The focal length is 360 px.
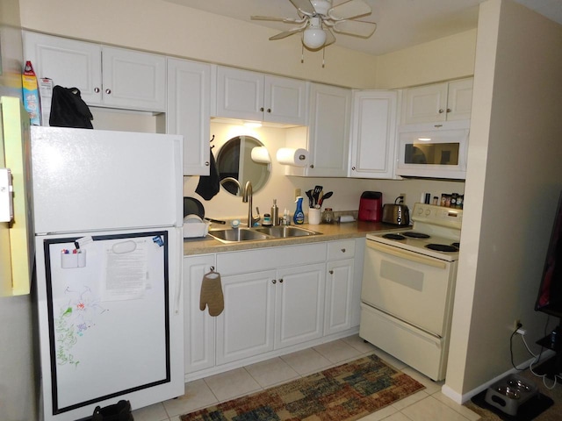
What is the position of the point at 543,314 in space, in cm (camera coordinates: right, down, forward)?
(205, 81, 281)

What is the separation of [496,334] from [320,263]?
1289 millimetres

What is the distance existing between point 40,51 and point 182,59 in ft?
2.67

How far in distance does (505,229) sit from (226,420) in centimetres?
209

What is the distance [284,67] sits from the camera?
9.17ft

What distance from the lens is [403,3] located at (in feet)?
7.43

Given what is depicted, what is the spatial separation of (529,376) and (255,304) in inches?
82.0

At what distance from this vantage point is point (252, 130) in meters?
3.14

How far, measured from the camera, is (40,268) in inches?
69.2

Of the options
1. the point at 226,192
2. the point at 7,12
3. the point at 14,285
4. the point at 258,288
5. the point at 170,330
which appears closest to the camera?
the point at 14,285

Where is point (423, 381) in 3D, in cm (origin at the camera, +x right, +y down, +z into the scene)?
(101, 121, 255)

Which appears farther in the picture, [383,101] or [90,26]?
[383,101]

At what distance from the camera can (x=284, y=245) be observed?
8.61 ft

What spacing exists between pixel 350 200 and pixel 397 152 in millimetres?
820

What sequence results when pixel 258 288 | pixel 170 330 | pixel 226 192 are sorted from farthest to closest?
pixel 226 192, pixel 258 288, pixel 170 330

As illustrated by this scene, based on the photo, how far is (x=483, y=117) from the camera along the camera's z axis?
2.14 metres

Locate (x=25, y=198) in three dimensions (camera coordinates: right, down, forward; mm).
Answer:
(-770, -36, 1088)

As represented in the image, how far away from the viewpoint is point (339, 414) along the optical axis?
219cm

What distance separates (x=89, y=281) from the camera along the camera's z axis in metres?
1.88

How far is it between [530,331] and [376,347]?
3.78 ft

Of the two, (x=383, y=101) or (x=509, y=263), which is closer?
(x=509, y=263)

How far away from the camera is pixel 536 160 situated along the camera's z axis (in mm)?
2434

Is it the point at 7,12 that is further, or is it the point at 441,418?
the point at 441,418
